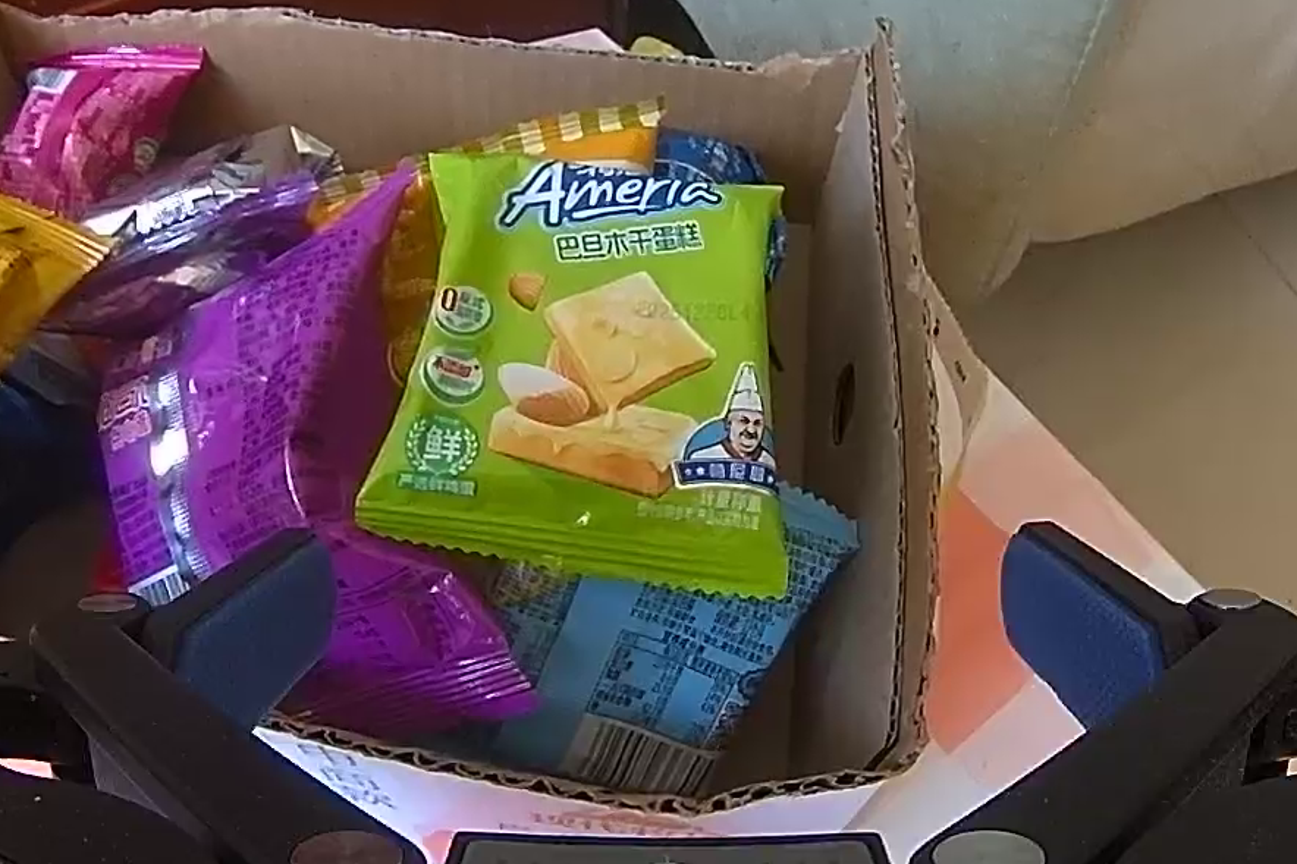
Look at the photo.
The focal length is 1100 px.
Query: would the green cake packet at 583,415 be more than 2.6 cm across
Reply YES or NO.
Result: YES
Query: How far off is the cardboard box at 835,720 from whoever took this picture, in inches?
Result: 7.2 in
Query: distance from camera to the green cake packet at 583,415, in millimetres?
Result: 182 mm
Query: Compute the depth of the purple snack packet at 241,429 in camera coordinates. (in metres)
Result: 0.189 m
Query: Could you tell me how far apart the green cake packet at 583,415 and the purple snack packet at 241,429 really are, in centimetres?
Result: 6.4 cm
